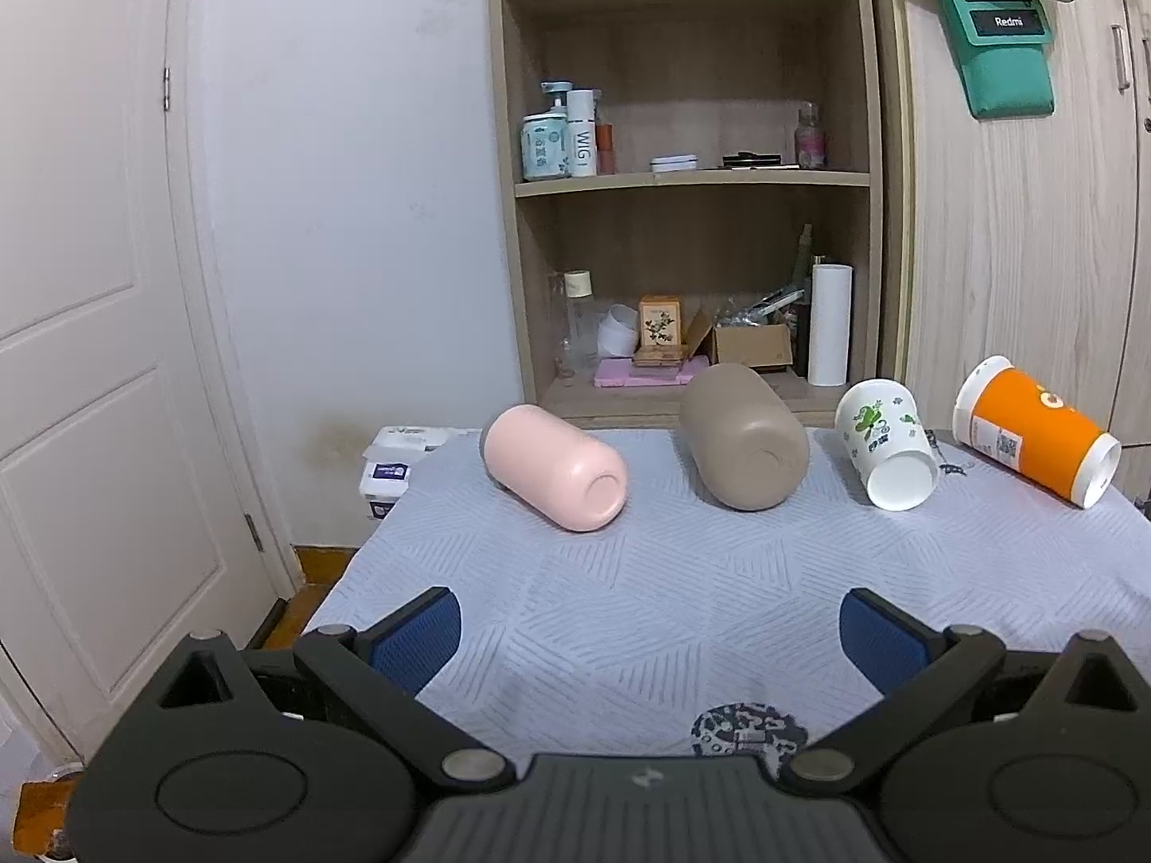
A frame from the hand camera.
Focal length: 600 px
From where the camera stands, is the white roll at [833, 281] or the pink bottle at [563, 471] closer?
It looks like the pink bottle is nearer.
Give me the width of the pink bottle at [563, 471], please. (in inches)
The pink bottle at [563, 471]: about 2.3in.
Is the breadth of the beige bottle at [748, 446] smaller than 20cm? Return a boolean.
true
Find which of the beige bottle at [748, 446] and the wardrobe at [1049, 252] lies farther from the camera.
The wardrobe is the more distant one.
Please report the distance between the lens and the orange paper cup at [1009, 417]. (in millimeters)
Maybe 403mm.
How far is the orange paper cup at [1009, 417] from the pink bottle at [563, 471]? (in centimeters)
I'd say 34.2cm.
